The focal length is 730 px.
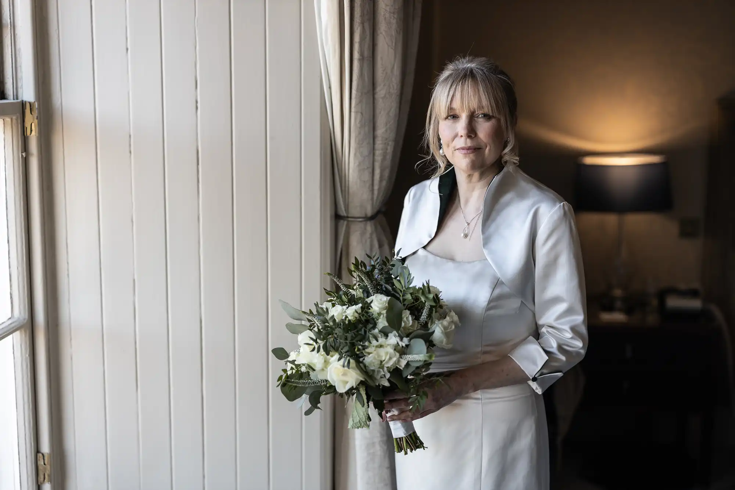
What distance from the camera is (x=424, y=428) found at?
1990 mm

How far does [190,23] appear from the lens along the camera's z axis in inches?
91.4

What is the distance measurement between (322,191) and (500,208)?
2.34ft

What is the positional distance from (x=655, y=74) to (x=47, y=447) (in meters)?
2.54

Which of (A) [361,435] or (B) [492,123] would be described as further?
(A) [361,435]

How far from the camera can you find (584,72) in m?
2.78

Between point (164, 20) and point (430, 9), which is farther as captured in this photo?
point (430, 9)

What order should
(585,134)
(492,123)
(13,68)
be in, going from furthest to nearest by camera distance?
(585,134), (13,68), (492,123)

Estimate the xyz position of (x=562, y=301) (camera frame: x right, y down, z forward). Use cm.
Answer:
(48, 14, 182)

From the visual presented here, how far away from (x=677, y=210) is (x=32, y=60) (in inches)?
92.2

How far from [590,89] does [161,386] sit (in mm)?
1904

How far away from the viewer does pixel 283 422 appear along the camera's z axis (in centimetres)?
248

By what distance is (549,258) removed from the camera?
1.82 metres

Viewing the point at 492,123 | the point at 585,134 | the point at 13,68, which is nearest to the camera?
the point at 492,123

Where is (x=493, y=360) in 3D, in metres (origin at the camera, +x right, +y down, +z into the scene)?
(0.32, 0.30, 1.88)

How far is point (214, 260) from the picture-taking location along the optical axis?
2406 mm

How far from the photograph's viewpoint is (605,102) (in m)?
2.79

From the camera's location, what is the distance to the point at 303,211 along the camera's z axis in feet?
7.91

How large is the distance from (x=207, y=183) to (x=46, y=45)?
661mm

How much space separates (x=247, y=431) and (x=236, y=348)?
0.29 metres

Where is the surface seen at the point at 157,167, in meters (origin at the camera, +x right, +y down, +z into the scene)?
(-0.68, -0.25, 2.37)

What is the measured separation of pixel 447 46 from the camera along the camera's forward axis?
2830 millimetres

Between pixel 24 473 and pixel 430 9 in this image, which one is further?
pixel 430 9
